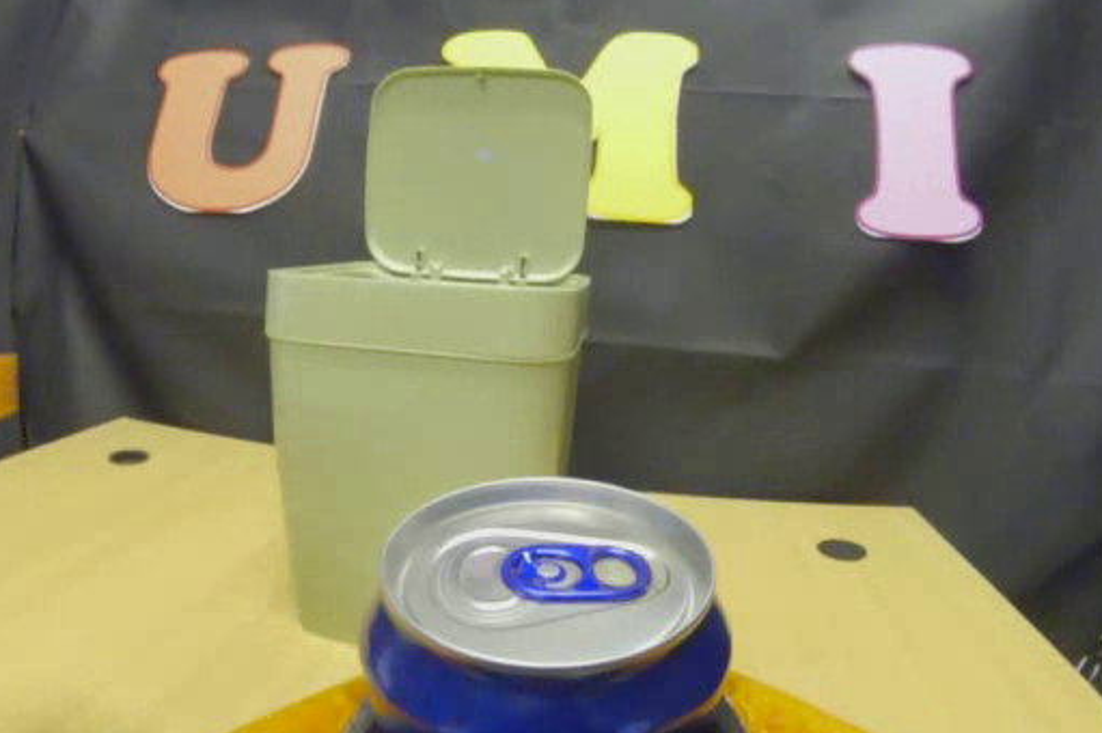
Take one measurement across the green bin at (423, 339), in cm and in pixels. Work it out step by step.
Real span ≈ 19.6 cm
Edges: (271, 352), (577, 357)
Span in the image = √((577 − 271)² + (357 − 352)²) = 306 px
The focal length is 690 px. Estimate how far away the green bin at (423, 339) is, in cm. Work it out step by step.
Depth = focal length × real span ÷ span in the image = 690 × 19.6 ÷ 306 = 44.2 cm
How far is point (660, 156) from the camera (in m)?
0.85
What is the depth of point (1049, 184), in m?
0.68
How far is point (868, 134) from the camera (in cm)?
75.1
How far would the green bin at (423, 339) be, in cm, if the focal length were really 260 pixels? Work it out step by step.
Depth = focal length × real span ÷ span in the image = 260 × 19.6 ÷ 306 = 16.7 cm
